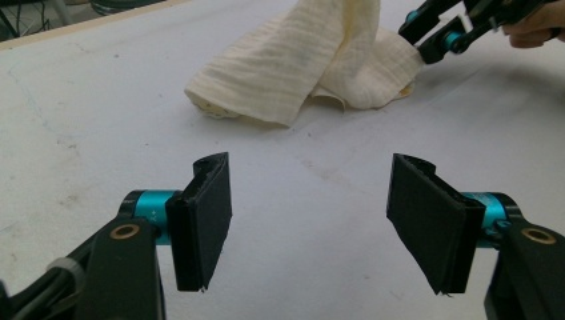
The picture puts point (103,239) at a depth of 6 centimeters.
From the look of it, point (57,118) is 25 centimeters from the camera.
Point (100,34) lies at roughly 36 centimeters from the camera.
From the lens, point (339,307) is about 15 centimeters away.
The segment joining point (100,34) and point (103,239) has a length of 39 centimeters.
